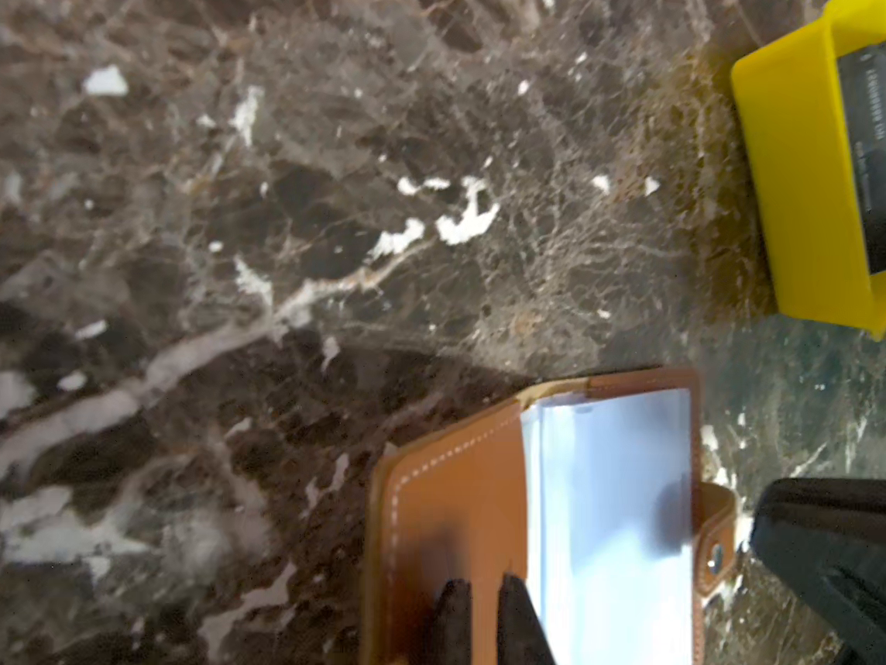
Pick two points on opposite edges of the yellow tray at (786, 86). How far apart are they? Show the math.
Real size ~ 11.6 cm
Opposite edges: (812, 23), (845, 325)
Size in the image = sqrt((845 - 812)**2 + (325 - 23)**2) = 304 px
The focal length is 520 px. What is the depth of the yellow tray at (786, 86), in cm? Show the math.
Depth = focal length * real size / size in the image = 520 * 11.6 / 304 = 19.8 cm
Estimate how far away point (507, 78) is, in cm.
14.7
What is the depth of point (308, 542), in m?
0.112
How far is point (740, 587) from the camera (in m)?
0.231
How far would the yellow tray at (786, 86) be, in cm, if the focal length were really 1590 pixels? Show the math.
Depth = focal length * real size / size in the image = 1590 * 11.6 / 304 = 60.7 cm
